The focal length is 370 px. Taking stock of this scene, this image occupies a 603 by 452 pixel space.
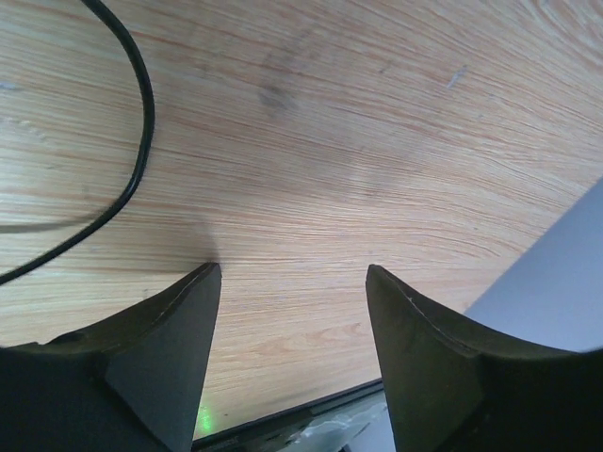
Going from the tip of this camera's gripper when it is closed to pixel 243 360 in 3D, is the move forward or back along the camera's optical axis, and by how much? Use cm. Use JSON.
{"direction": "forward", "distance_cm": 7.3}

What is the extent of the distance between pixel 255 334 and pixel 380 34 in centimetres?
16.0

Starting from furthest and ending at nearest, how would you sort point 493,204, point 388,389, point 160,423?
1. point 493,204
2. point 388,389
3. point 160,423

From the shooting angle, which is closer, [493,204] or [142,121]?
[142,121]

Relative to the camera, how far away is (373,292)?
140mm

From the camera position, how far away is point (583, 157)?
0.247 m

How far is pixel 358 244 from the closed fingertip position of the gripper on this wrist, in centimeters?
5.4

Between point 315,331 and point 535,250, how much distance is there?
0.939ft

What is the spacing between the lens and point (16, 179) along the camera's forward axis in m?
0.092

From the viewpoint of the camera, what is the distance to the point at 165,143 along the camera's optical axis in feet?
0.343

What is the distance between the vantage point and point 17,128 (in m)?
0.085

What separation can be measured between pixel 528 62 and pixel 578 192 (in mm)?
190

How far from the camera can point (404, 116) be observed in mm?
141

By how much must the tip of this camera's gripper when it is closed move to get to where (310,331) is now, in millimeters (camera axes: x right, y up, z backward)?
(10, -49, -89)

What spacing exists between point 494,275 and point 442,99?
0.816ft

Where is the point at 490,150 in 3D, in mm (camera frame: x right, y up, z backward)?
(95, 40, -187)

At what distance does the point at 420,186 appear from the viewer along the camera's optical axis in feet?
0.592

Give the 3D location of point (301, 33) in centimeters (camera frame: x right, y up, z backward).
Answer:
(-0.1, 5.3, -10.1)

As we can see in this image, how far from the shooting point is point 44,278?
117 mm

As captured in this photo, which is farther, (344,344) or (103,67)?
(344,344)

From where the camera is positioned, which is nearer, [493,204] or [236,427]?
[493,204]

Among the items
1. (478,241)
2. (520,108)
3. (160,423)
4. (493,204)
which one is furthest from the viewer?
(478,241)

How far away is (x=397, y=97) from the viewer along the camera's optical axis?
0.437ft

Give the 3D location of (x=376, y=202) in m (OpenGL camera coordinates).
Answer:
(0.034, 0.012, -0.172)

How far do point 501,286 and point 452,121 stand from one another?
1.074ft

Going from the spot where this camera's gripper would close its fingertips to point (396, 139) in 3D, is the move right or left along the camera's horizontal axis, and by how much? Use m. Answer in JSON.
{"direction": "right", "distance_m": 0.043}
